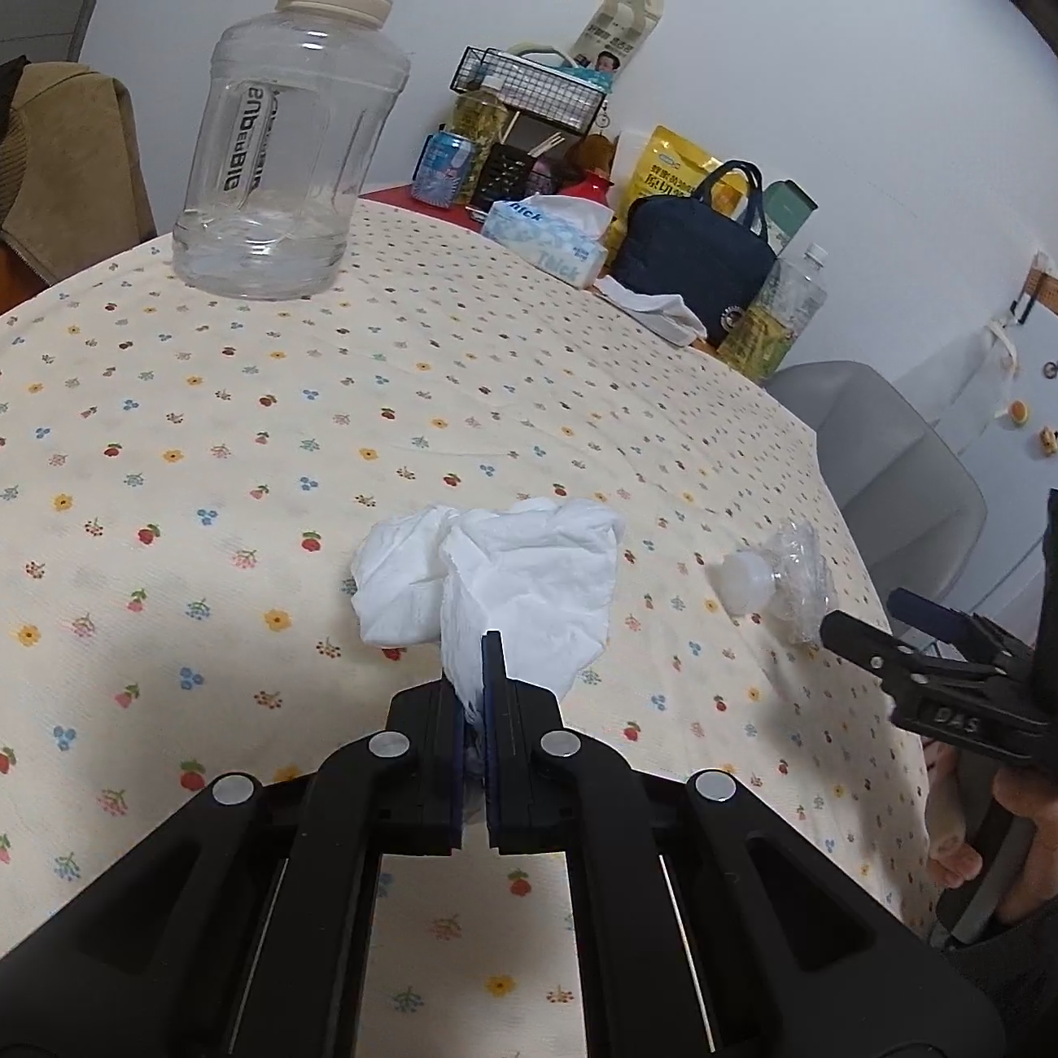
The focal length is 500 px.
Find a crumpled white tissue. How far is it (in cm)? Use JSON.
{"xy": [509, 570], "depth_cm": 13.6}
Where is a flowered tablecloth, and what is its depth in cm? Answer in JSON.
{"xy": [143, 456], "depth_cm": 15.8}
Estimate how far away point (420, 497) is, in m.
0.20
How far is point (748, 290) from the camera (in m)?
0.58
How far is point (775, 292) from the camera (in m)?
0.52
